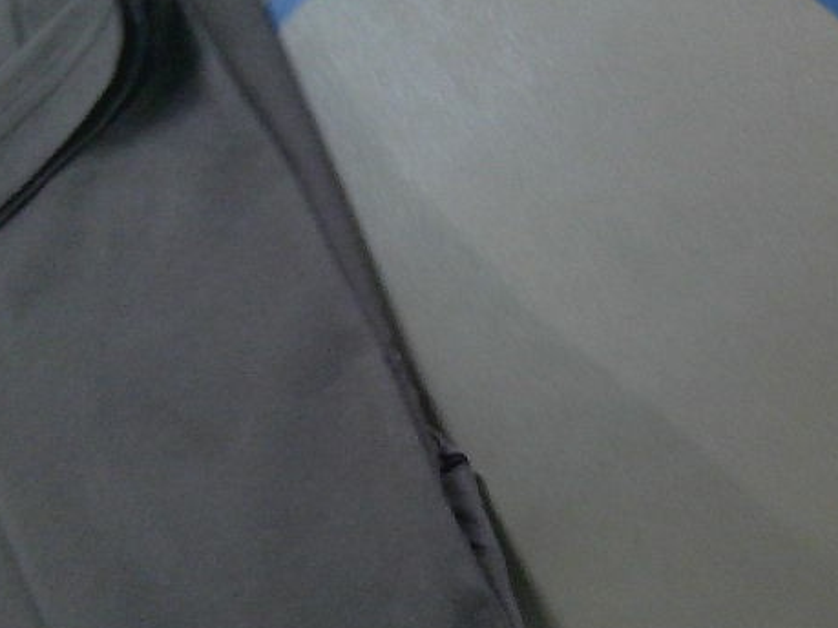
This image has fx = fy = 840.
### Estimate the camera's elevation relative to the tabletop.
8.9 inches.

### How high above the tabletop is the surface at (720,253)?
0.0 inches.

